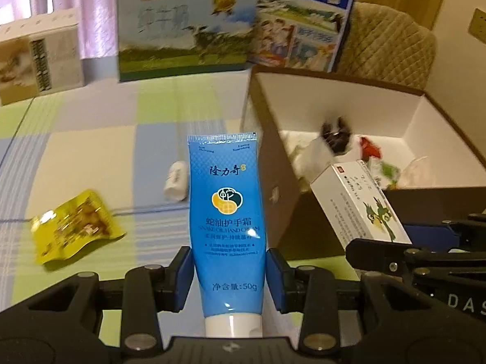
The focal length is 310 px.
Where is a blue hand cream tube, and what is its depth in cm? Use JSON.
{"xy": [226, 219], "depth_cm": 16.6}
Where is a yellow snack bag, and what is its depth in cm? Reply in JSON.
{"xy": [83, 219], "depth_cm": 32.3}
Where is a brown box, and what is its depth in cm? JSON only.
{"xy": [409, 125], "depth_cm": 52.9}
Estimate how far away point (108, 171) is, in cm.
39.9
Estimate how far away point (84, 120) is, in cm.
46.6
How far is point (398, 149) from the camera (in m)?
0.528
